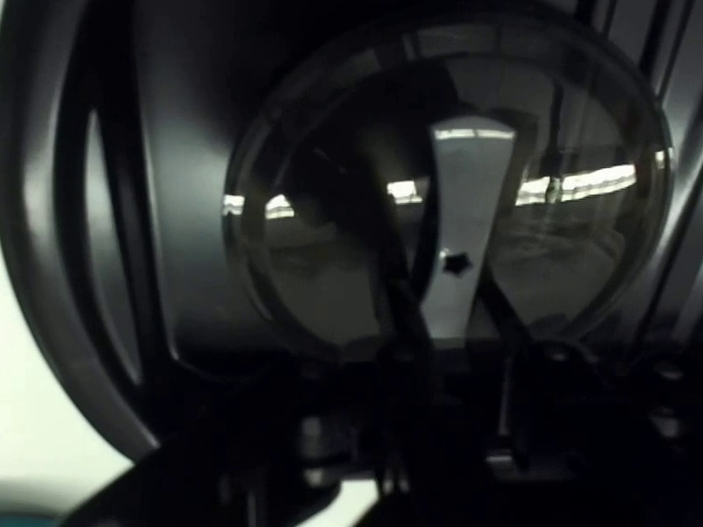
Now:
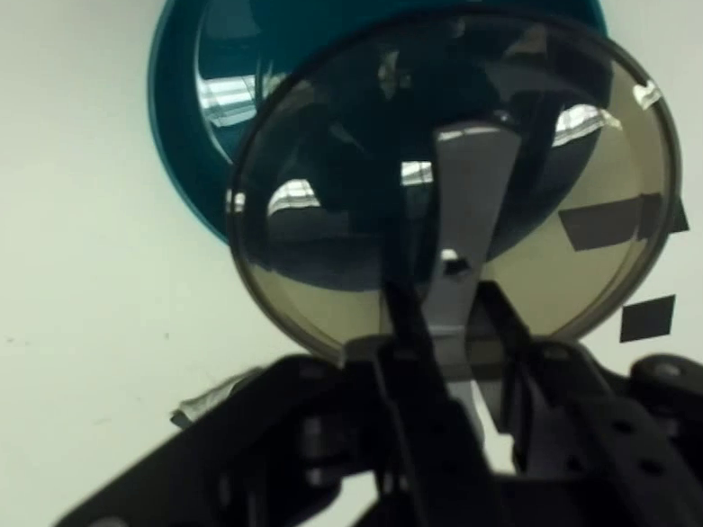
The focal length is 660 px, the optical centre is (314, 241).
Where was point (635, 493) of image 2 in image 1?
on the gripper
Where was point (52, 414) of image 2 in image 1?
out of view
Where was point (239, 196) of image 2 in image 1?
moved
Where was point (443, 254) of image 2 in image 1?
moved
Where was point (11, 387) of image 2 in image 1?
out of view
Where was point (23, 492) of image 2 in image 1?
out of view
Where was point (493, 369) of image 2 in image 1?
on the gripper
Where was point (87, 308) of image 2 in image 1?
out of view
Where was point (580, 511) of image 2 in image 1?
on the gripper
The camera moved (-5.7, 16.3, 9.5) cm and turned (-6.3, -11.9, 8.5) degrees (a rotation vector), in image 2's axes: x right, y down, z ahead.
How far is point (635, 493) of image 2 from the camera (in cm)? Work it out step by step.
Same point in image 1: it moves with the camera, so can't triangulate
Depth by eye: about 8.3 cm
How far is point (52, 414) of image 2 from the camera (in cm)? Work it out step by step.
Same point in image 1: out of view, so can't triangulate
Depth by eye: about 29.1 cm
